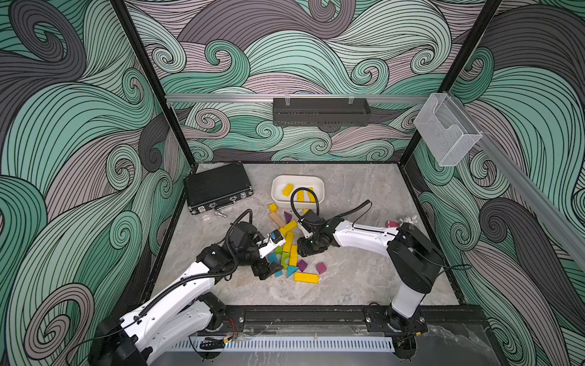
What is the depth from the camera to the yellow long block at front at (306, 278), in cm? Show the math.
Physical size ≈ 9.5 cm
Edge pixels: (294, 276), (319, 279)
Size in the image = sqrt((319 - 294)^2 + (279 - 276)^2) = 25 px
Focal length ≈ 220 px
Distance = focal length * physical size / size in the image = 220 * 9.5 / 25 = 83.6 cm
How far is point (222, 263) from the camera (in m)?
0.542
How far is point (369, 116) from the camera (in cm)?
90.2
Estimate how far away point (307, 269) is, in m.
0.866
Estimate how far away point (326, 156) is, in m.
1.259
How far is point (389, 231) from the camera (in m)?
0.523
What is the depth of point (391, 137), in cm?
116.5
